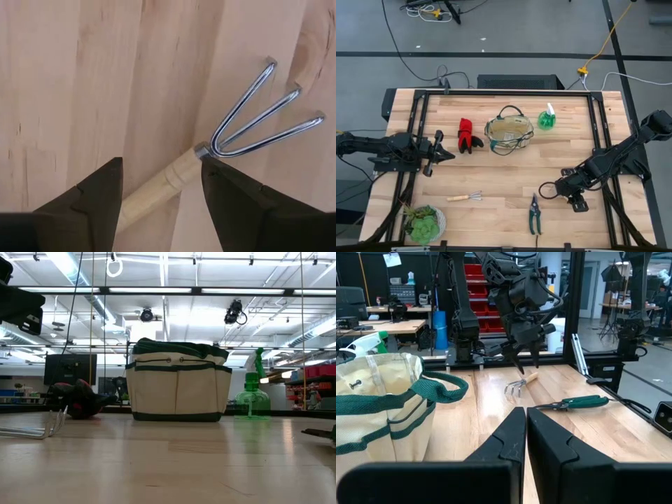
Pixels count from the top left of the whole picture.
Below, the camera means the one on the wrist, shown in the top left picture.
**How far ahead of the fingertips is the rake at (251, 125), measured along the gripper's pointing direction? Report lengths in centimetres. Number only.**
3.2

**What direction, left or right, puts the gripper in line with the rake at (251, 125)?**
right

